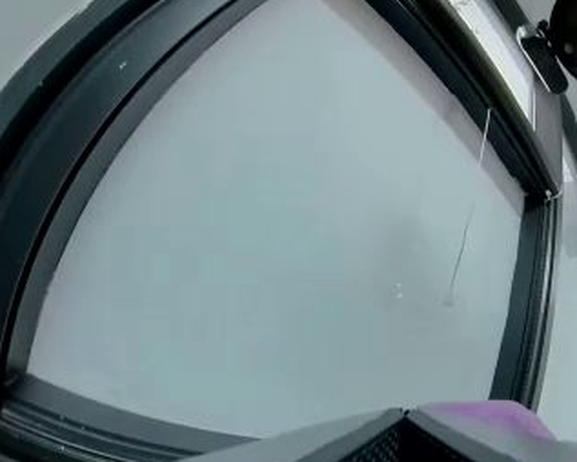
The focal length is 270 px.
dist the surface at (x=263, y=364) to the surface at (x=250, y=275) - 10.3 cm
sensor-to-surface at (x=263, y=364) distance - 30.8 cm
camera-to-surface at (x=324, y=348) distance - 33.8 cm
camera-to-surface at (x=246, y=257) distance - 32.7 cm
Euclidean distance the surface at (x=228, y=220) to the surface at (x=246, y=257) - 4.5 cm
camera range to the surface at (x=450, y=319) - 43.0 cm
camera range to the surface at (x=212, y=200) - 32.3 cm
